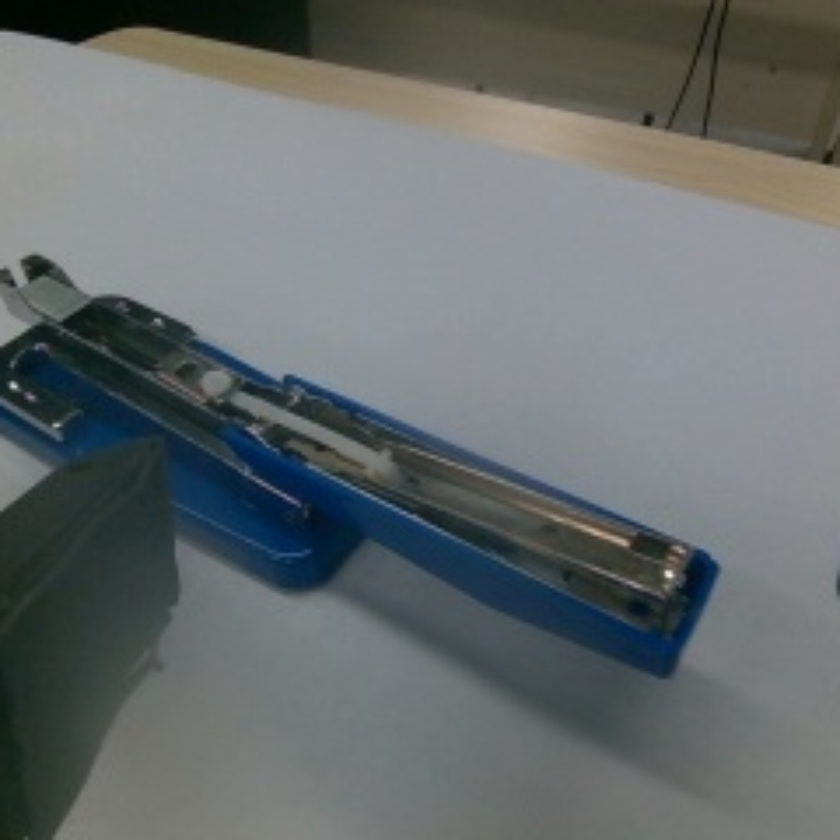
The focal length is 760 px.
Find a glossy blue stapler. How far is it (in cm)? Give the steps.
Location: (302, 474)
Edge pixels: (285, 585), (365, 406)
Apparent size = sqrt((365 - 285)**2 + (585 - 406)**2) = 196 px
Actual size ~ 4.7 cm
Distance from the camera = focal length * actual size / apparent size = 760 * 4.7 / 196 = 18.2 cm
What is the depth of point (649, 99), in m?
1.320
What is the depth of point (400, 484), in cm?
16.7
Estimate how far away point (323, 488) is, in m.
0.172
